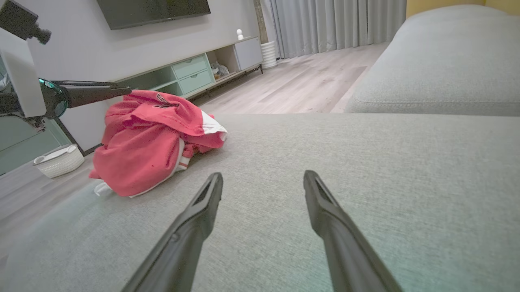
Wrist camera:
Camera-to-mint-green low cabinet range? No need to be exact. 2.1 metres.
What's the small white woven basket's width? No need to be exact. Somewhere near 0.2 metres.
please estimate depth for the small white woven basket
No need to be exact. That's 1.5 metres.
